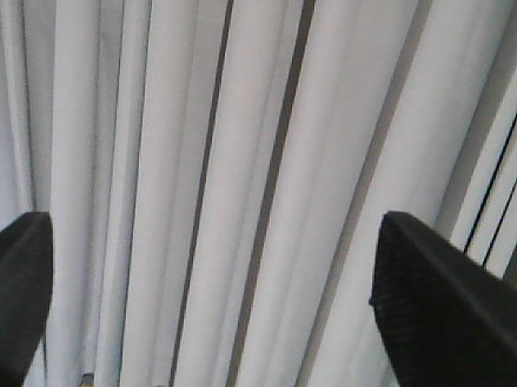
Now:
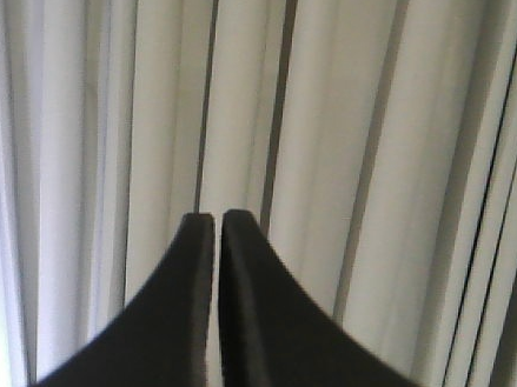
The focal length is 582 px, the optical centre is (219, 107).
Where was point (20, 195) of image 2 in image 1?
[31, 136]
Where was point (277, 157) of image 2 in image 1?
[288, 118]
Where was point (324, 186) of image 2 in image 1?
[332, 149]
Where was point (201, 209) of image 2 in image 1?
[209, 163]
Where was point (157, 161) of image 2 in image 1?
[168, 115]
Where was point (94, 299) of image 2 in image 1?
[100, 235]
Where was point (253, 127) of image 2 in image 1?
[267, 88]
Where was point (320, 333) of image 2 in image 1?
on the gripper
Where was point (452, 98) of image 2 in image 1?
[474, 73]
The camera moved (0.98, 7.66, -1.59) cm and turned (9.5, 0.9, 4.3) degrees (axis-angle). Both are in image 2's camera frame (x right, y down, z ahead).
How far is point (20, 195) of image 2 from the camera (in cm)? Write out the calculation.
Match in image 1: (31, 136)
Lens distortion: small
Without the rotation = (31, 136) rotated by (-9.5, -0.9, -4.3) degrees = (23, 250)
Disparity in y = 250 - 195 = 55 px
Pixels from centre = 250 - 107 = 143 px
Depth = (focal length * move down - pixels from centre * move ahead) / disparity = (582 * 7.66 - 143 * (-1.59)) / 55 = (4458.12 - (-227.37)) / 55 = 4685.49 / 55 = 85.2 cm
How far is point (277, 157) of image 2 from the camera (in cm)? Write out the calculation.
Match in image 1: (288, 118)
Lens distortion: small
Without the rotation = (288, 118) rotated by (-9.5, -0.9, -4.3) degrees = (284, 211)
Disparity in y = 211 - 157 = 54 px
Pixels from centre = 211 - 107 = 104 px
Depth = (focal length * move down - pixels from centre * move ahead) / disparity = (582 * 7.66 - 104 * (-1.59)) / 54 = (4458.12 - (-165.36)) / 54 = 4623.48 / 54 = 85.6 cm
